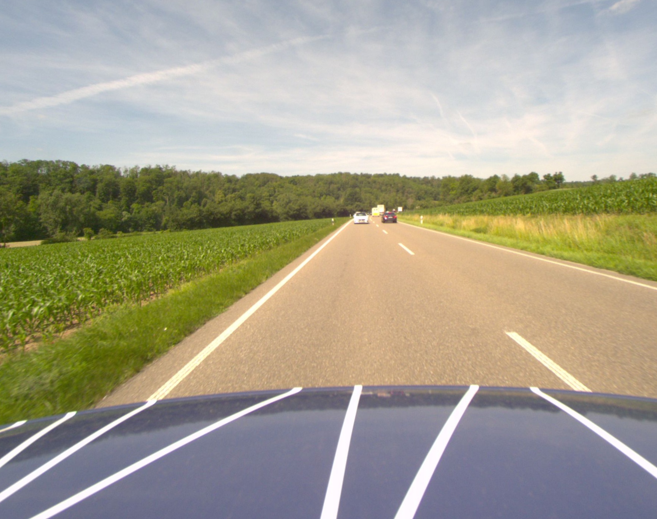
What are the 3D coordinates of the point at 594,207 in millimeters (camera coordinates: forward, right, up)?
(16357, 13831, 2628)

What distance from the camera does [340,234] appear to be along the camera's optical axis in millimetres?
24701

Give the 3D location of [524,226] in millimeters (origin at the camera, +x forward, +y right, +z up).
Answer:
(18154, 10997, 1801)

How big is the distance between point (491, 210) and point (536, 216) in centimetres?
959

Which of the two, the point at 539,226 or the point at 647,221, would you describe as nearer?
the point at 647,221

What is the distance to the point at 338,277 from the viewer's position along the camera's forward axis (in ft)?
29.2

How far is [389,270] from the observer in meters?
9.56

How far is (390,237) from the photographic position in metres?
20.6

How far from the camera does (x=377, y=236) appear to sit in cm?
2200

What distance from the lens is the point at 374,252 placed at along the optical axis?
13.5 metres

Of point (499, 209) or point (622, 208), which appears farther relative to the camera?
point (499, 209)

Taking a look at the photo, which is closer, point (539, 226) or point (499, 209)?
point (539, 226)

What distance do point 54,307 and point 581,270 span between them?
1248 centimetres

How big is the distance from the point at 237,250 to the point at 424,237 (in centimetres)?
1057

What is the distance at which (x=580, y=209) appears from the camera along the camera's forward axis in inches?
642

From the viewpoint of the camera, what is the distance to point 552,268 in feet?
29.3

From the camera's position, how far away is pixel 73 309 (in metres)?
7.63

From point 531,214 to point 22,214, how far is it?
9476 centimetres

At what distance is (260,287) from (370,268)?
3.42m

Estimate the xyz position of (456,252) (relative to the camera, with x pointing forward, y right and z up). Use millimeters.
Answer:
(12921, 5030, 280)

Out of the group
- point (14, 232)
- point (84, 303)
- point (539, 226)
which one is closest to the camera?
point (84, 303)

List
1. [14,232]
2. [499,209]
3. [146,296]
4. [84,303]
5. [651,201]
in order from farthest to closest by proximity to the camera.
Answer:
[14,232]
[499,209]
[651,201]
[146,296]
[84,303]

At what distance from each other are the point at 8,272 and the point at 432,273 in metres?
17.3
